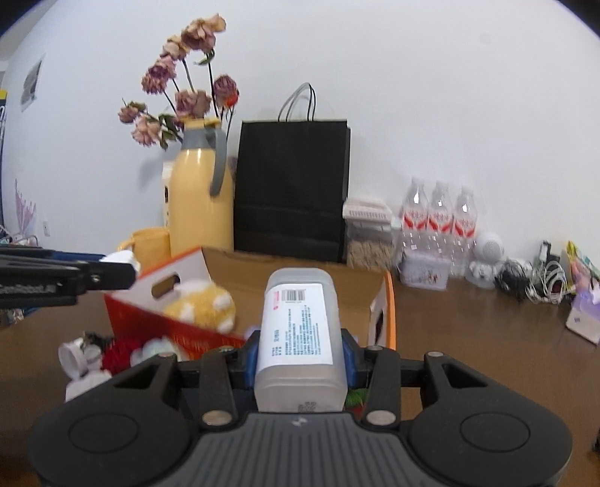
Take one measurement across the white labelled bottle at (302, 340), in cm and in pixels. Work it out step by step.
True span ≈ 3.4 cm
Edge pixels: (260, 340), (341, 340)
Apparent span = 341 − 260 = 81 px
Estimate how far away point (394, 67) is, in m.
0.532
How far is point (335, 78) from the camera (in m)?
0.582
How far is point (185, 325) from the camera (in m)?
0.244
